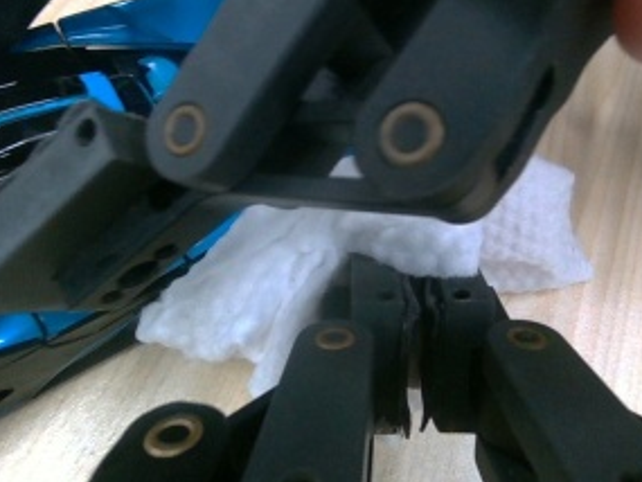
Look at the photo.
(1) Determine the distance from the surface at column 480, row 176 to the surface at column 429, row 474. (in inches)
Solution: 3.3 inches.
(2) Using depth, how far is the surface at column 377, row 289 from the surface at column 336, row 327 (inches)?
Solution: 0.5 inches.
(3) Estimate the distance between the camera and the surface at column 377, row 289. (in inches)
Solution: 3.1 inches.
